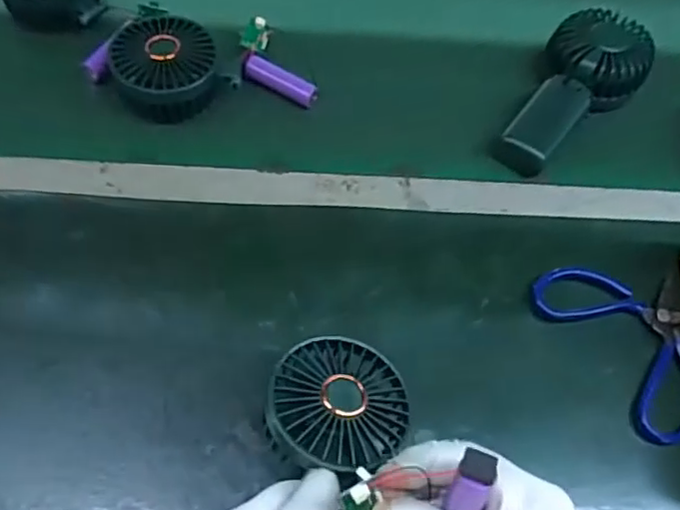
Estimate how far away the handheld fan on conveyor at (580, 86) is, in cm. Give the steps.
Edges: (627, 16), (521, 176)
Physical span ≈ 16.3 cm
Apparent span = √((627 − 521)² + (176 − 16)²) = 192 px
Focal length ≈ 610 px
Depth = focal length × physical span ÷ apparent span = 610 × 16.3 ÷ 192 = 51.8 cm
